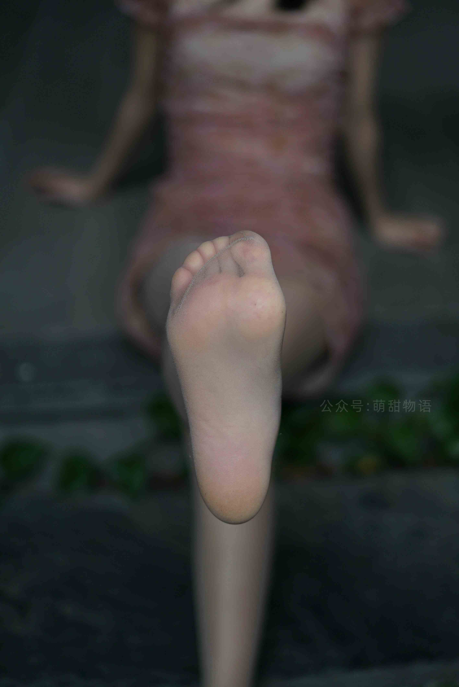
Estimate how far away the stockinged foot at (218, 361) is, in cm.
76.2
